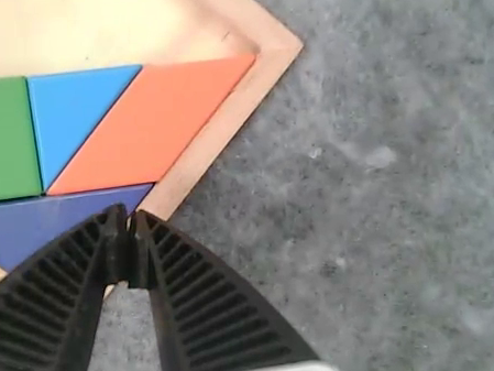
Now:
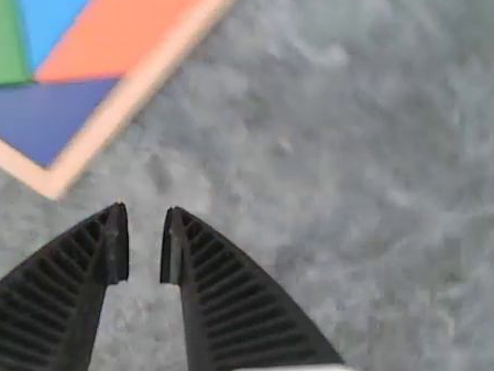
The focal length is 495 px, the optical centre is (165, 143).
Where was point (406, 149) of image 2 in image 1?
[467, 262]
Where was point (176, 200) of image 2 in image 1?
hidden
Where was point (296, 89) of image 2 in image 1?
[341, 197]
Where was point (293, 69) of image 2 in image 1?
[336, 174]
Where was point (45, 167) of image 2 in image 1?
hidden
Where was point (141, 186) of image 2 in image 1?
hidden
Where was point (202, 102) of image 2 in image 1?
[238, 215]
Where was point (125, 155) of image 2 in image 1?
hidden
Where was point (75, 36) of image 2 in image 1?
[95, 141]
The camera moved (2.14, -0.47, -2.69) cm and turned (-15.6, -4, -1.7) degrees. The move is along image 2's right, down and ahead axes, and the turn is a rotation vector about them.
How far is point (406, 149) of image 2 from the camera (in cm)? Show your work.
In image 1: (467, 262)
Lens distortion: small
Without the rotation = (467, 262) rotated by (15.6, 4, 1.7) degrees = (505, 137)
Parallax in x = 505 - 406 = 99 px
Pixels from centre = 505 - 165 = 340 px
Depth = (focal length × move right - pixels from centre × move ahead) / parallax = (495 × 2.14 - 340 × (-2.69)) / 99 = (1059.3 - (-914.6)) / 99 = 1973.9 / 99 = 19.9 cm
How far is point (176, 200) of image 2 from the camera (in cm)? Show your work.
In image 1: hidden, so can't triangulate
Depth ≈ 20.5 cm
